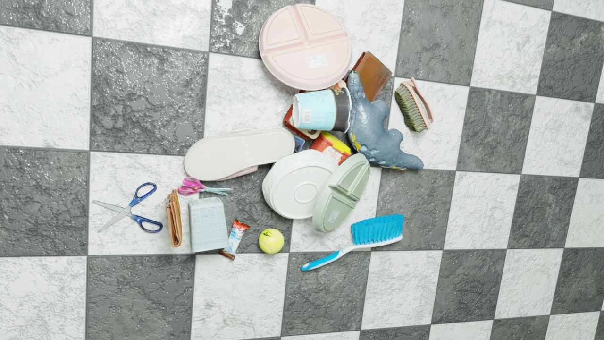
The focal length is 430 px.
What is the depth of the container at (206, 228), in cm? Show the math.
Opposite edges: (207, 197), (207, 251)
Actual size ≈ 12.9 cm
Size in the image = 251 - 197 = 54 px
Depth = focal length × actual size / size in the image = 430 × 12.9 / 54 = 102.7 cm
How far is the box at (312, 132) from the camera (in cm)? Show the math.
Opposite edges: (341, 80), (308, 138)
Actual size ≈ 17.1 cm
Size in the image = √((341 - 308)² + (138 - 80)²) = 67 px
Depth = focal length × actual size / size in the image = 430 × 17.1 / 67 = 109.7 cm
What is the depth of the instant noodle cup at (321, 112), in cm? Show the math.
Opposite edges: (292, 109), (351, 109)
Actual size ≈ 13.7 cm
Size in the image = 351 - 292 = 59 px
Depth = focal length × actual size / size in the image = 430 × 13.7 / 59 = 99.8 cm
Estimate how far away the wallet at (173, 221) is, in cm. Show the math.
Opposite edges: (171, 190), (178, 246)
Actual size ≈ 13.1 cm
Size in the image = √((178 - 171)² + (246 - 190)²) = 56 px
Depth = focal length × actual size / size in the image = 430 × 13.1 / 56 = 100.6 cm
